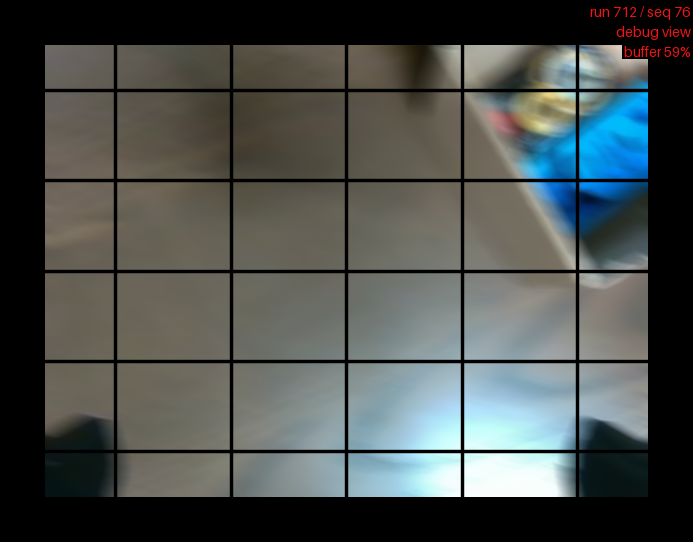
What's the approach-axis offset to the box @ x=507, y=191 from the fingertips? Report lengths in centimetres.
approximately 18.0 centimetres

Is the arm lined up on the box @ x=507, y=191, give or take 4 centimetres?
no

